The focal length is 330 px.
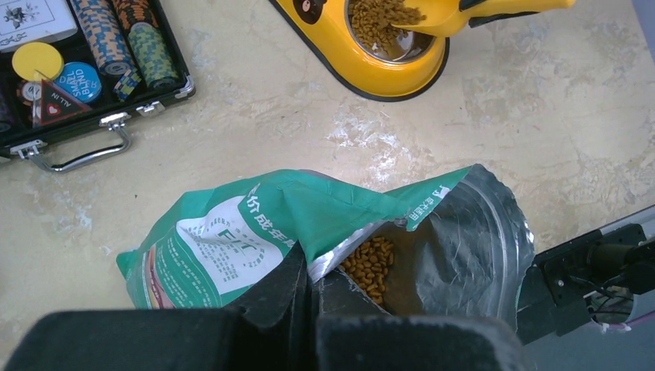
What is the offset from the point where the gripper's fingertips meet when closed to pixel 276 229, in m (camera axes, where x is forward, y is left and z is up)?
(0.003, 0.017, 0.006)

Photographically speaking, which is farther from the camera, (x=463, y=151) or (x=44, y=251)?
(x=463, y=151)

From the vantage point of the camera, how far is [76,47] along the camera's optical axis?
0.413 metres

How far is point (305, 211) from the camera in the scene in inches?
5.14

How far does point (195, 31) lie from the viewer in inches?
17.87

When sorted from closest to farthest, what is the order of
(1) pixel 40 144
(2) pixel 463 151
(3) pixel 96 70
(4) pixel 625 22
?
1. (1) pixel 40 144
2. (3) pixel 96 70
3. (2) pixel 463 151
4. (4) pixel 625 22

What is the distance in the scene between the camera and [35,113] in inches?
15.38

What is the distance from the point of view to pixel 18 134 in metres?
0.369

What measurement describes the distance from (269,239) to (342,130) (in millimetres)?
342

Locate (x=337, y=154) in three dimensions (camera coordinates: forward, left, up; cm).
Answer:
(47.4, -0.7, 4.8)

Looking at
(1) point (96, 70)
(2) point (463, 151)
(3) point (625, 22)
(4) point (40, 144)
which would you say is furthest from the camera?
(3) point (625, 22)

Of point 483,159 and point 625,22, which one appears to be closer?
point 483,159

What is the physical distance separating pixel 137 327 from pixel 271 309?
4.3 cm

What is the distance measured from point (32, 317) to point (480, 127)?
2.135 feet

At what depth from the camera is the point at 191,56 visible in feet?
1.476

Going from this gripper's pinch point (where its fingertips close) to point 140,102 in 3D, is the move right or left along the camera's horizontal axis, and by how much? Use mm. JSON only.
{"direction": "left", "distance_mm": 224}

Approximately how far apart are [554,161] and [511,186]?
0.093 meters

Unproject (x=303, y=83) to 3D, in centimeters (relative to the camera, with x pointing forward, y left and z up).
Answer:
(47.5, 4.1, 15.1)

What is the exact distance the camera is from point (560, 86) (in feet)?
1.822

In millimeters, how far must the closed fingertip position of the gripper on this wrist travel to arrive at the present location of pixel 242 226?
38

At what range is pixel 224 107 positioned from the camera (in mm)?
452

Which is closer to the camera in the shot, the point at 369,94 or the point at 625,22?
the point at 369,94

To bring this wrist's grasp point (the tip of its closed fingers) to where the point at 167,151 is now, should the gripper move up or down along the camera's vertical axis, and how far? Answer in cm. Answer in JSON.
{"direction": "up", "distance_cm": 7.2}

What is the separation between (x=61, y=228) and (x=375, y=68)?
44.9cm

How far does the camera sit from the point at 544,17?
1.848 ft

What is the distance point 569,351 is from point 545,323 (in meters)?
0.059

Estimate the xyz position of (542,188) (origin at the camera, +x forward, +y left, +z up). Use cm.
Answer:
(53.0, -33.8, -0.1)
